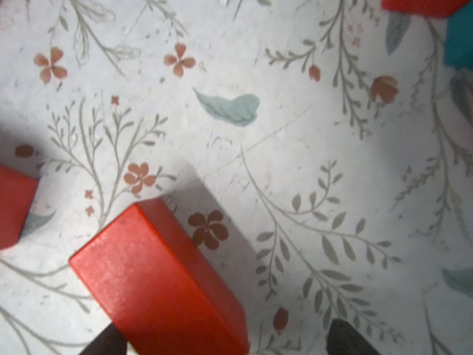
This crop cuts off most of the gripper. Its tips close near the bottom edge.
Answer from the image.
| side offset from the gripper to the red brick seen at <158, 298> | left 0.9 in |
